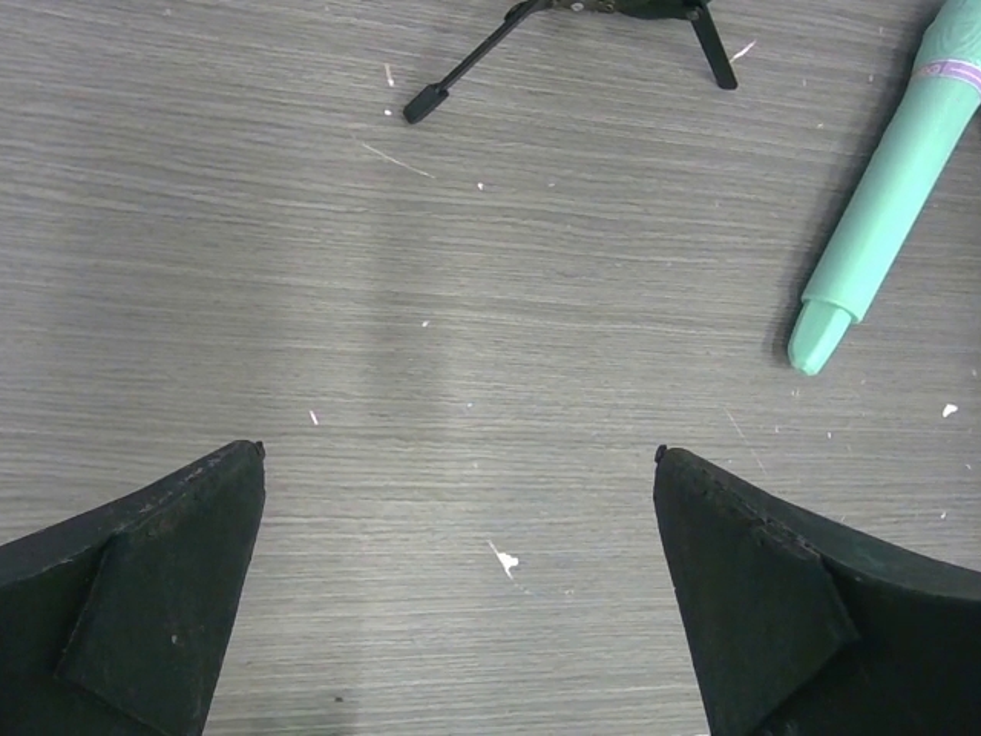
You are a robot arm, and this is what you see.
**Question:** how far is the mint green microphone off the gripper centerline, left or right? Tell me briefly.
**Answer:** Probably 0.259 meters to the right.

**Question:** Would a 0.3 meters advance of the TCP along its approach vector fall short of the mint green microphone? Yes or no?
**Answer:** no

